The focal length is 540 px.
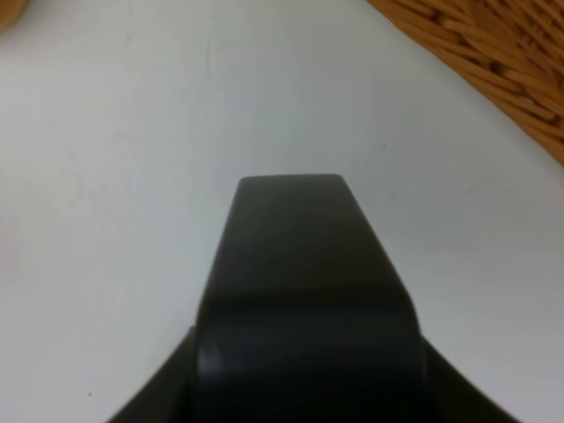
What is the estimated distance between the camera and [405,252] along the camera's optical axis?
0.275 meters

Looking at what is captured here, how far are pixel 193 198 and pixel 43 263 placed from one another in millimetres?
76

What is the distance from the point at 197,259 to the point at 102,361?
2.77 inches

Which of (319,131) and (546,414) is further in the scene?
(546,414)

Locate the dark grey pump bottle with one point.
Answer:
(308,293)

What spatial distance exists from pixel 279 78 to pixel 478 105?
0.096m

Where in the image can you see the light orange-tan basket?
(501, 58)

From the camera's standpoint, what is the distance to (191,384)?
0.275 feet

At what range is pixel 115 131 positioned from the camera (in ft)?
0.806

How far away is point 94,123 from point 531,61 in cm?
19.9

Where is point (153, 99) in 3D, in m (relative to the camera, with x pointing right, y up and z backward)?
(-0.057, 0.050, -0.244)

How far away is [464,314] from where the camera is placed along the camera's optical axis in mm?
288

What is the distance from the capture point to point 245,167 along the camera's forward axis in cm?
25.6

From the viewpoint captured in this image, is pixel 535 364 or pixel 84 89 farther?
pixel 535 364

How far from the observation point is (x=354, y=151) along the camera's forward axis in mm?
260

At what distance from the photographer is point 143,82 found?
0.242 m

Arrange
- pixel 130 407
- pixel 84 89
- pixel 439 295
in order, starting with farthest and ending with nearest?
pixel 439 295, pixel 84 89, pixel 130 407

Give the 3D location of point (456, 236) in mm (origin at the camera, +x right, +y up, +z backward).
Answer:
(88, -13, -277)

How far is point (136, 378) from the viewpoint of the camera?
0.276m
